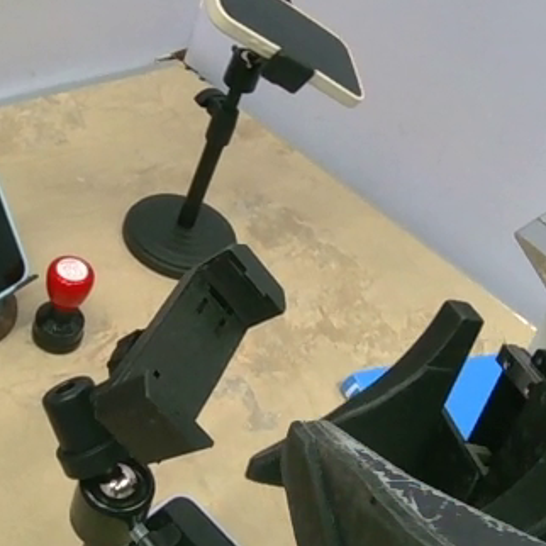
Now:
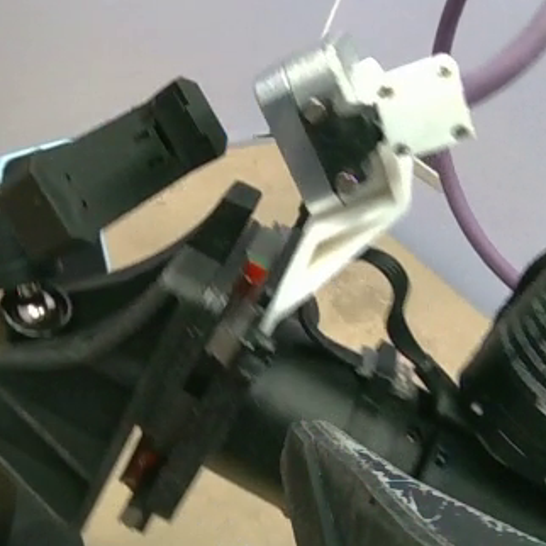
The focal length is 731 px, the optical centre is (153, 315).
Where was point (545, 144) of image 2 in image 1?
[447, 47]
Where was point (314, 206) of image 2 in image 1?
moved
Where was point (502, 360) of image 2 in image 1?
moved
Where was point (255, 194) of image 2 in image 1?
moved
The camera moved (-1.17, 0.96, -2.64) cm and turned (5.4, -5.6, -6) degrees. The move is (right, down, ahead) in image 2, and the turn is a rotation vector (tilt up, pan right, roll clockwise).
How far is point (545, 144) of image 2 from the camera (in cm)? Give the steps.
In image 1: (447, 47)
Lens distortion: small
Without the rotation = (447, 47) rotated by (-5.4, 5.6, 6) degrees = (548, 148)
Shift in y = 148 − 144 = 4 px, too small to triangulate
Depth ≈ 77.8 cm
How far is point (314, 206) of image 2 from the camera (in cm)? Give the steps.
In image 1: it moved, so can't triangulate
Depth ≈ 18.6 cm
